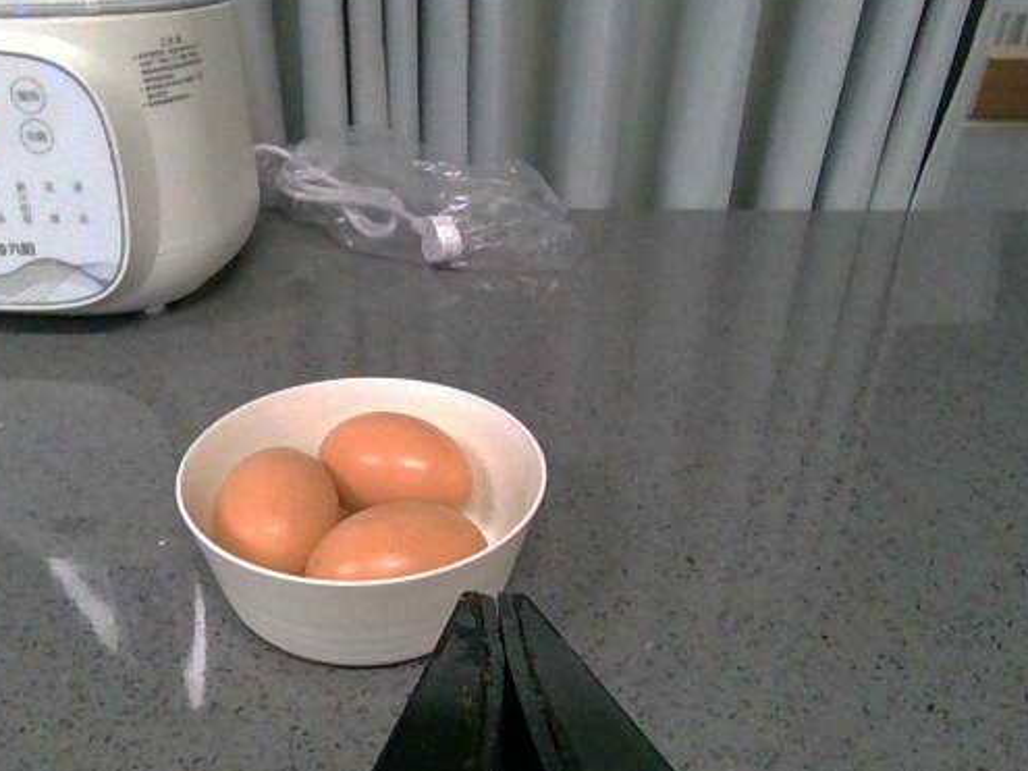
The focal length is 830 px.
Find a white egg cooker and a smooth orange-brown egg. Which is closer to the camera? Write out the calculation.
White egg cooker: pixel (42, 117), depth ≈ 39.6 cm
Smooth orange-brown egg: pixel (379, 456), depth ≈ 28.4 cm
Depths: 28.4 < 39.6
Closer: smooth orange-brown egg
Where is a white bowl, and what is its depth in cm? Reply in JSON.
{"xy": [379, 622], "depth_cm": 22.9}
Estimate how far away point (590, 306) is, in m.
0.500
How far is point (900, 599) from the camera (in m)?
0.275
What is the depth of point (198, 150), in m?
0.451
